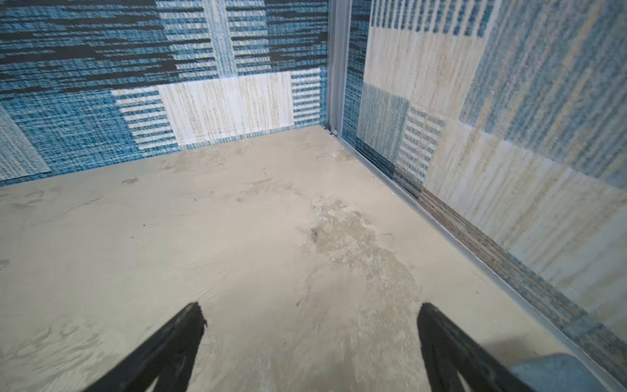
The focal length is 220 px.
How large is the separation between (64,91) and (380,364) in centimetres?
56.4

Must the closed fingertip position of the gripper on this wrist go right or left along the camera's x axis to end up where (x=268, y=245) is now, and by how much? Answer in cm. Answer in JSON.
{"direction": "left", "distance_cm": 4.9}

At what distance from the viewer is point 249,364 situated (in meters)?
0.174

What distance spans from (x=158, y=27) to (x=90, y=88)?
0.148 metres

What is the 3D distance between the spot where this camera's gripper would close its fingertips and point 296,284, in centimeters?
13.5

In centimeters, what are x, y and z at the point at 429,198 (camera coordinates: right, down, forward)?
(19.5, 0.8, 36.1)

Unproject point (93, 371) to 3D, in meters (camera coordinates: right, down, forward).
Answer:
(-0.169, 0.130, 0.172)

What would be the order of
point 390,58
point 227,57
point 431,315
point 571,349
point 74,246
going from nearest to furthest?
point 431,315, point 571,349, point 74,246, point 390,58, point 227,57

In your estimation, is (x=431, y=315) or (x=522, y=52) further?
(x=522, y=52)

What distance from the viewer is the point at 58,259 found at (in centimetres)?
24.8

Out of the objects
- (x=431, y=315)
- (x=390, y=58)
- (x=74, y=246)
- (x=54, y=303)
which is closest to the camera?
(x=431, y=315)

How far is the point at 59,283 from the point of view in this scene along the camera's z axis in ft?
0.745

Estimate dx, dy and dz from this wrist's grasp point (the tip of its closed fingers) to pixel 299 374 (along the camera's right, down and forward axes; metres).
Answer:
(-0.007, 0.080, 0.075)

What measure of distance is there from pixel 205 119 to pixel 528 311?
0.551m

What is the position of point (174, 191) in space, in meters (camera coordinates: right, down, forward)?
(-0.209, -0.003, 0.339)

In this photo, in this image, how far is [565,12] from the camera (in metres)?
0.182

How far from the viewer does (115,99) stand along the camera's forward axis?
0.387 metres

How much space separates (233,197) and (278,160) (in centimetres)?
11.4

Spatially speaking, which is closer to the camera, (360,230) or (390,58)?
(360,230)

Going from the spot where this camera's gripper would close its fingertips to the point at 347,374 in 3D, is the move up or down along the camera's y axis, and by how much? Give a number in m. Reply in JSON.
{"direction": "down", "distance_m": 0.080}

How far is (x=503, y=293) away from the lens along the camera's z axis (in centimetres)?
21.6

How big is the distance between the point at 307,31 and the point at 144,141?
1.268ft

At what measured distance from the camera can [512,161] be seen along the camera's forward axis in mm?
241

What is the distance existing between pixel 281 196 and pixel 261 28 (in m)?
0.313

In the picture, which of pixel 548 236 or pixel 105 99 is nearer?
pixel 548 236

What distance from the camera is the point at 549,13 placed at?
0.190 m

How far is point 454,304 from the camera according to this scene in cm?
20.8
